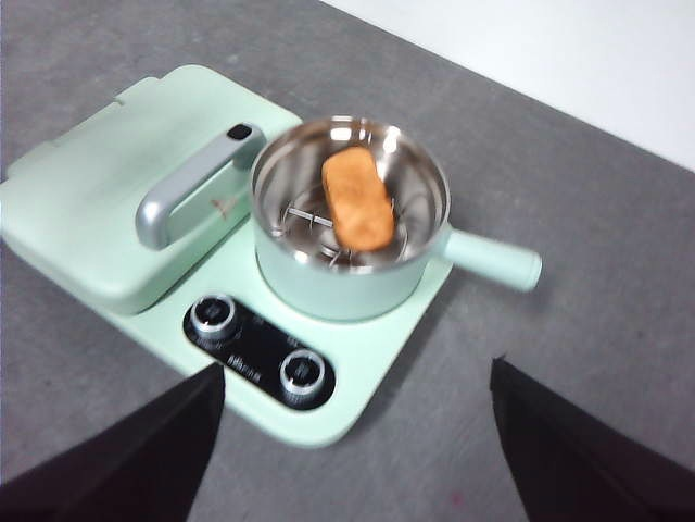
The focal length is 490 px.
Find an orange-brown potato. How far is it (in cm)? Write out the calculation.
Location: (357, 198)
Opposite edges: (345, 149), (371, 250)
Size in pixels = √((371 - 345)² + (250 - 149)²) = 104 px
Actual size ≈ 8.7 cm
Depth = focal length · actual size / size in pixels = 490 · 8.7 / 104 = 41.0 cm
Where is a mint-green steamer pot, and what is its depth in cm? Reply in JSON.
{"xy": [327, 287], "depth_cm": 35.9}
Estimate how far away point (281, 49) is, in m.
0.694
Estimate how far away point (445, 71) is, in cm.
70.7
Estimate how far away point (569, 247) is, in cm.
55.1
